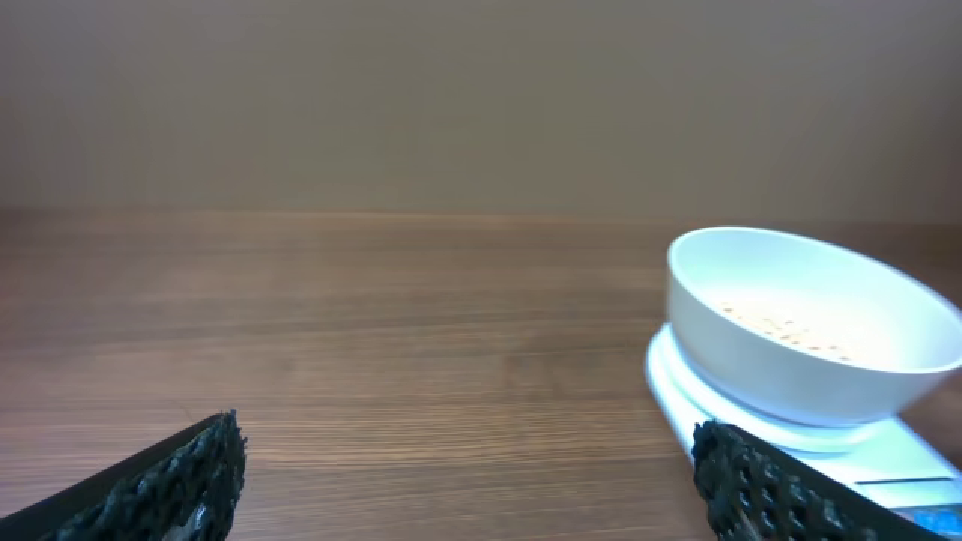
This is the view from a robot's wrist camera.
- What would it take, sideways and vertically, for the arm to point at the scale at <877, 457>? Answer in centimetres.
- right: 23.8 cm and down: 15.6 cm
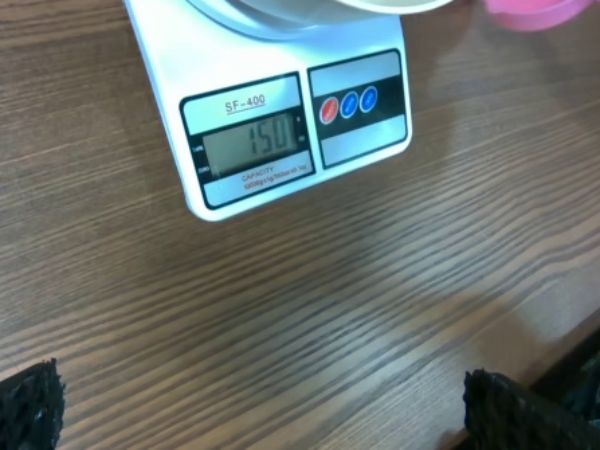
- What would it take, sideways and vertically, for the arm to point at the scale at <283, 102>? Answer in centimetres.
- right: 0.5 cm and up: 3.5 cm
